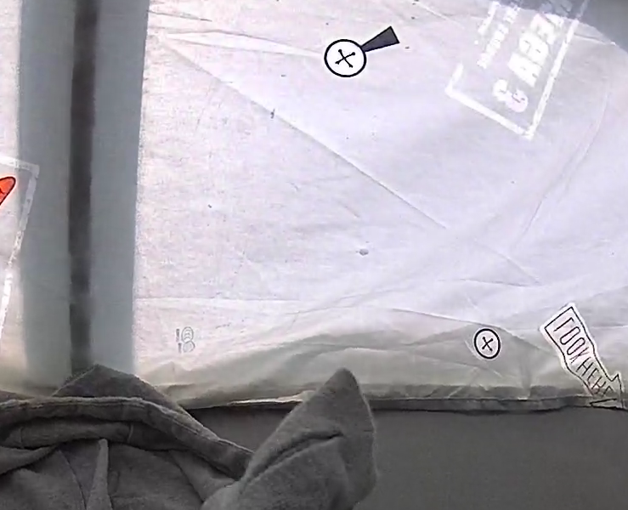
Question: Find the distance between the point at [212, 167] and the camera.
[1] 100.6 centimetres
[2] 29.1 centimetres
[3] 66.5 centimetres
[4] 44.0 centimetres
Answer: 4

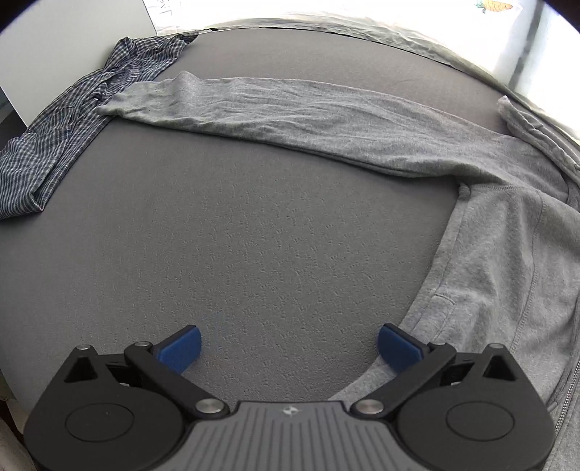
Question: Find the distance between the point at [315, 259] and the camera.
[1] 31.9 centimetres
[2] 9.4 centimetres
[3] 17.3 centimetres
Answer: 3

